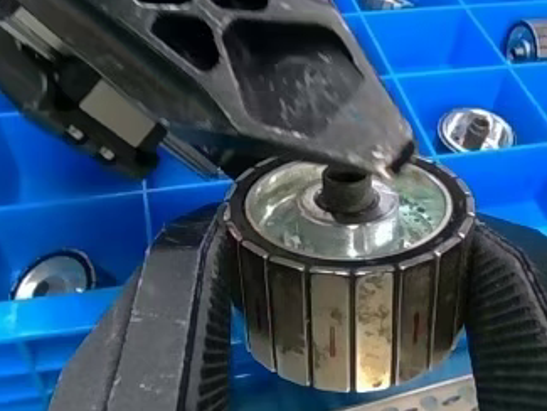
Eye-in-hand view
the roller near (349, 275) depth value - 8.0 centimetres
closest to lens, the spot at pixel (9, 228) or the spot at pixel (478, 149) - the spot at pixel (9, 228)
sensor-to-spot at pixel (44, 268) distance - 21.3 centimetres
